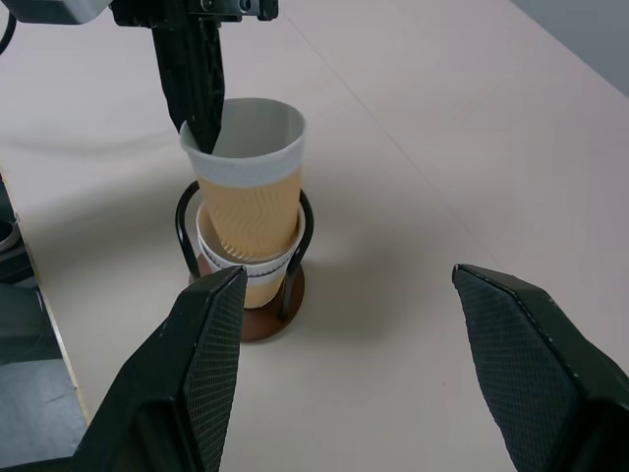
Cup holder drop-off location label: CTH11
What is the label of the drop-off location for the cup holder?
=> CTH11
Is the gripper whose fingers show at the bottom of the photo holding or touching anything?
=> No, its dark fingers are open with nothing between them.
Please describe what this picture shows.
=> Paper cups sit in a holder with a round brown base on a pale table, with another black gripper at the top cup's rim and the camera's own open gripper fingers in the foreground.
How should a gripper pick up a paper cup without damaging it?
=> Grip it gently to avoid crushing it.
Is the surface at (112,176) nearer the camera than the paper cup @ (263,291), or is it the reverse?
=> The paper cup @ (263,291).
